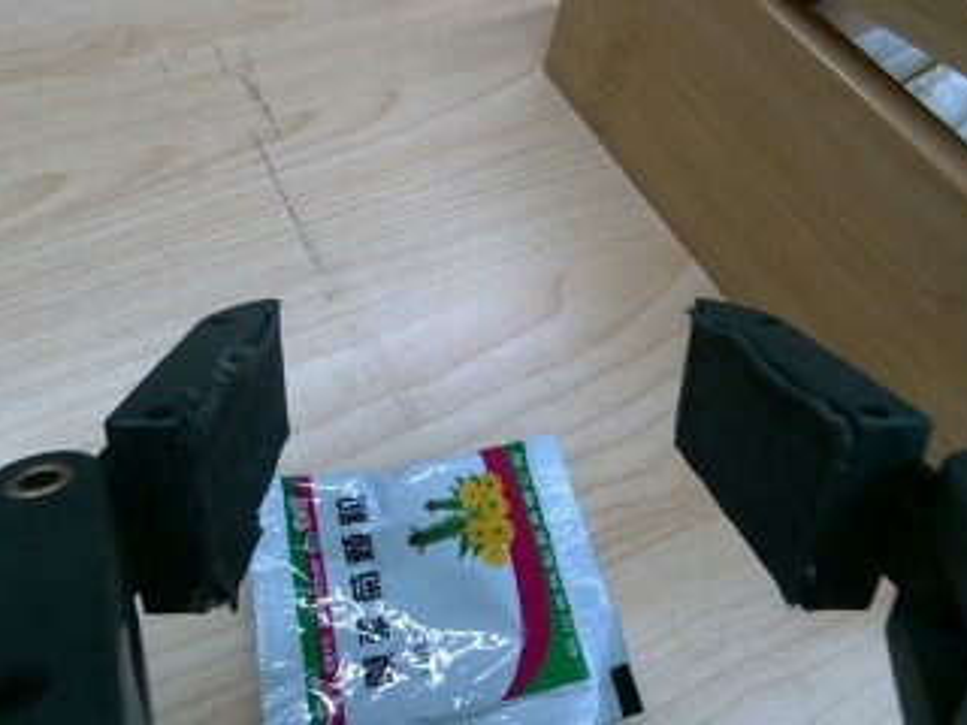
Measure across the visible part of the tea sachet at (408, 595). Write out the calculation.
Physical size ≈ 8.1 cm
Endpoints: (256, 610), (602, 577)
Size in pixels = √((602 − 256)² + (610 − 577)²) = 348 px
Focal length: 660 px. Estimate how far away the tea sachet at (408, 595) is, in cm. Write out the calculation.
Depth = focal length × physical size ÷ size in pixels = 660 × 8.1 ÷ 348 = 15.4 cm
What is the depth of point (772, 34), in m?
0.164
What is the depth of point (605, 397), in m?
0.188
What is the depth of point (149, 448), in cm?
7.3
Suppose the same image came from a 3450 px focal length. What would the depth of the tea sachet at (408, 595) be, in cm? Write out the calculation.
Depth = focal length × physical size ÷ size in pixels = 3450 × 8.1 ÷ 348 = 80.3 cm
